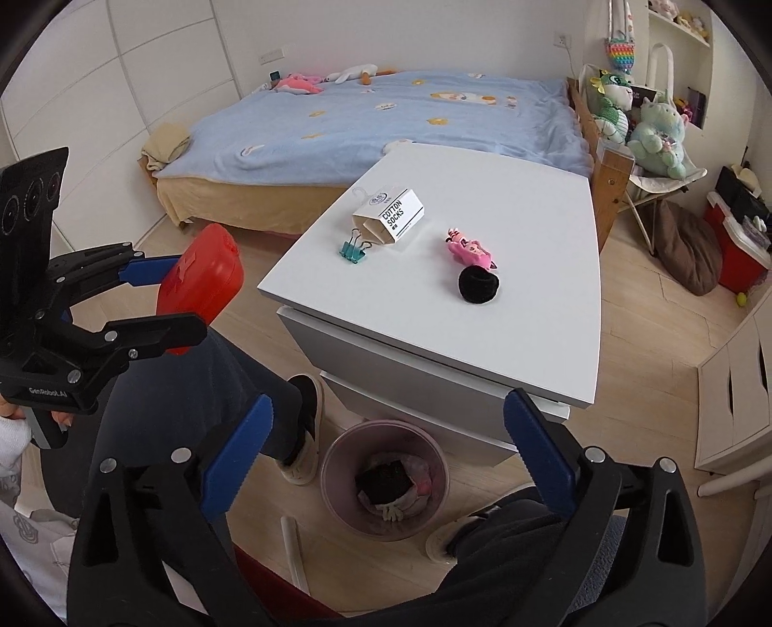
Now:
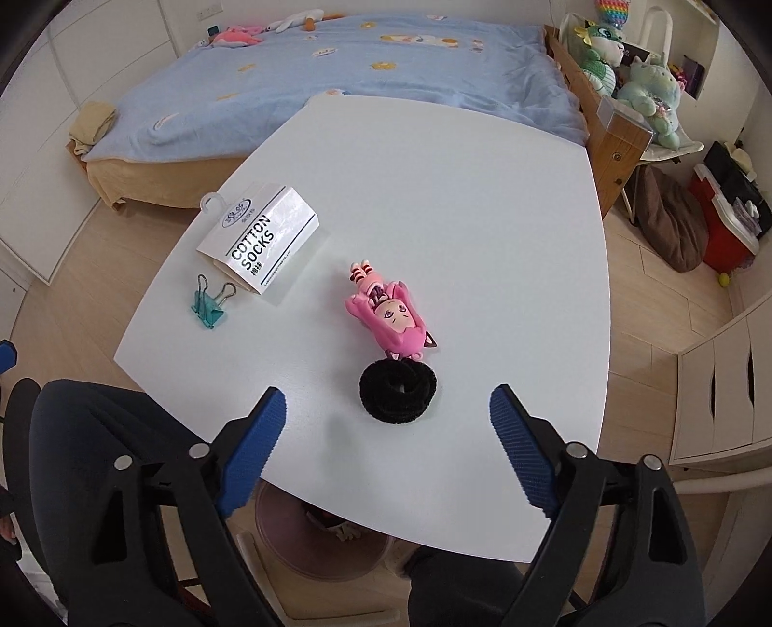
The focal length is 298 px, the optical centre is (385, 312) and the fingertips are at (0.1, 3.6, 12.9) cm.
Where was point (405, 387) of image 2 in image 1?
[483, 278]
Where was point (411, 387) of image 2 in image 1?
[486, 278]
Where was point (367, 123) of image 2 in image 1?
[441, 163]
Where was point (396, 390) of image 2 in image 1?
[478, 280]
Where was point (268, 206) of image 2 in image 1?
[399, 196]
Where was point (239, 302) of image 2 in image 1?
[374, 251]
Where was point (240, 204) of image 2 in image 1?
[379, 195]
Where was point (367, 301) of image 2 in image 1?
[459, 244]
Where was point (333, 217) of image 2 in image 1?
[431, 212]
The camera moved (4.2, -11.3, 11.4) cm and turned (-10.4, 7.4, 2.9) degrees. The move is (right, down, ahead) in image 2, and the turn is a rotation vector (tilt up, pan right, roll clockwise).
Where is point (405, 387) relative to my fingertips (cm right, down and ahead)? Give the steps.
In image 1: (483, 278)
Lens distortion: small
With the camera's turn undone = (483, 278) rotated by (10.4, -7.4, -2.9) degrees = (442, 219)
Disparity in y = 219 − 387 = -168 px
Pixels from centre = 219 − 312 = -93 px
Depth = (focal length × move down − pixels from centre × move ahead) ÷ disparity = (298 × (-11.3) − (-93) × 11.4) ÷ (-168) = (-3367.4 − (-1060.2)) ÷ (-168) = -2307.2 ÷ (-168) = 13.7 cm
Right of the camera = (x − centre x) × depth ÷ focal length = (405 − 385) × 13.7 ÷ 298 = 0.9 cm
Down from the camera = (y − centre y) × depth ÷ focal length = (387 − 312) × 13.7 ÷ 298 = 3.4 cm
Offset = (right, down, depth) − fingertips = (0.9, 3.4, 13.7) − (0.1, 3.6, 12.9) = (0.8, -0.2, 0.8) cm
Between the fingers? maybe
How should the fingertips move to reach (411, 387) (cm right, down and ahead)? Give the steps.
In image 1: (486, 278)
Lens distortion: small
With the camera's turn undone = (486, 278) rotated by (10.4, -7.4, -2.9) degrees = (444, 219)
Disparity in y = 219 − 387 = -168 px
Pixels from centre = 219 − 312 = -93 px
Depth = (focal length × move down − pixels from centre × move ahead) ÷ disparity = (298 × (-11.3) − (-93) × 11.4) ÷ (-168) = (-3367.4 − (-1060.2)) ÷ (-168) = -2307.2 ÷ (-168) = 13.7 cm
Right of the camera = (x − centre x) × depth ÷ focal length = (411 − 385) × 13.7 ÷ 298 = 1.2 cm
Down from the camera = (y − centre y) × depth ÷ focal length = (387 − 312) × 13.7 ÷ 298 = 3.4 cm
Offset = (right, down, depth) − fingertips = (1.2, 3.4, 13.7) − (0.1, 3.6, 12.9) = (1.1, -0.2, 0.8) cm
Between the fingers? maybe
